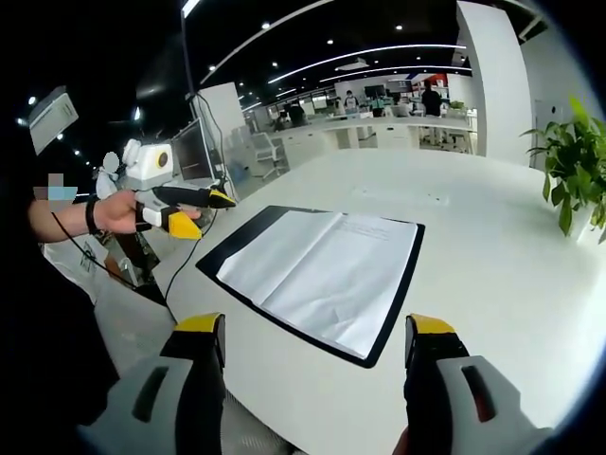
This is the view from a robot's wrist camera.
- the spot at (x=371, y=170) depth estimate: 29 in
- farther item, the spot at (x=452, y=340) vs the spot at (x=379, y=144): the spot at (x=379, y=144)
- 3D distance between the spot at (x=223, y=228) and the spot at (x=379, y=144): 88 in
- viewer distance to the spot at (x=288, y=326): 11 in
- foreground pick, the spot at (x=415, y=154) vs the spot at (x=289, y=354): the spot at (x=289, y=354)
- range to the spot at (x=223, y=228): 24 in
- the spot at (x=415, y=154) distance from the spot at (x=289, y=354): 38 in
